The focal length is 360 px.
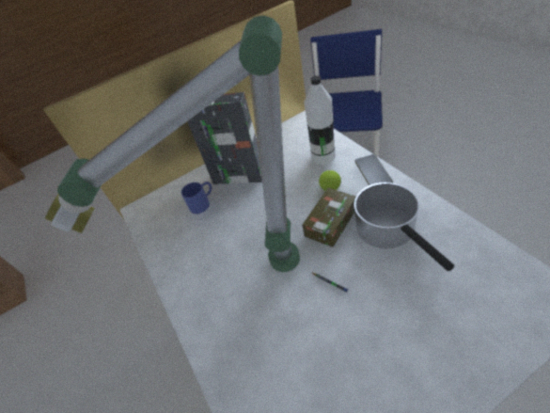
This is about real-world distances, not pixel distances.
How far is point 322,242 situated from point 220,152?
459 millimetres

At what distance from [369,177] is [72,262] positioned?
7.161 ft

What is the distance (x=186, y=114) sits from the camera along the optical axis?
0.641 m

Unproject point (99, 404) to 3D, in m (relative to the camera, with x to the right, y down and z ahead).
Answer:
(-0.881, 0.989, 1.781)

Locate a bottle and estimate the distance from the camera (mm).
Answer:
[320, 122], 1180 mm

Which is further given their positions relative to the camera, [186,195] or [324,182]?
[186,195]

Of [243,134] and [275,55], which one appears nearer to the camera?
[275,55]

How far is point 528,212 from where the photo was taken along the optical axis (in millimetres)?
2114

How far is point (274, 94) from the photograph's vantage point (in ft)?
2.119

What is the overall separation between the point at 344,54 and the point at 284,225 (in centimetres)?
172.5

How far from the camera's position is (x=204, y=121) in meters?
1.135

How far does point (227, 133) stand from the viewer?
1.156 metres

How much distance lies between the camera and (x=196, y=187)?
1.256 metres

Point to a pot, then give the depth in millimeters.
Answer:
(391, 213), 1099 millimeters

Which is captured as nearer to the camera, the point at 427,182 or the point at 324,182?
the point at 324,182

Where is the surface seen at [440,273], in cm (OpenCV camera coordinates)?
(42.7, 17.2, 94.3)

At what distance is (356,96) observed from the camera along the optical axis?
240.9cm

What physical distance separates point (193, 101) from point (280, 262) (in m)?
0.535

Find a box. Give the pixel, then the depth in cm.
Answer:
(329, 217), 105.7 cm

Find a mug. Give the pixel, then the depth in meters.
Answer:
(198,200), 1.211 meters

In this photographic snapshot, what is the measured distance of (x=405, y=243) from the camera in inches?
40.23
